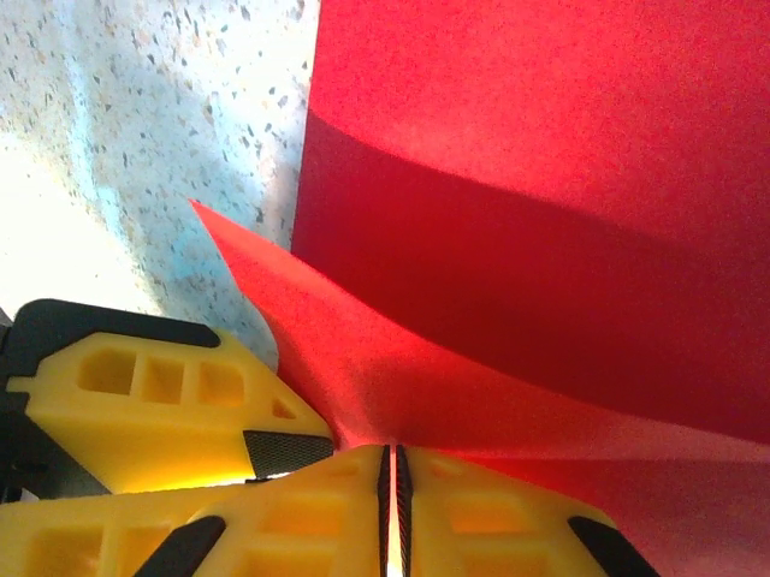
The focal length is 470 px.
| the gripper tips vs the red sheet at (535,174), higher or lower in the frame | lower |
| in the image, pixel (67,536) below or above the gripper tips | below |
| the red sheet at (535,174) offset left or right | right 19 mm |
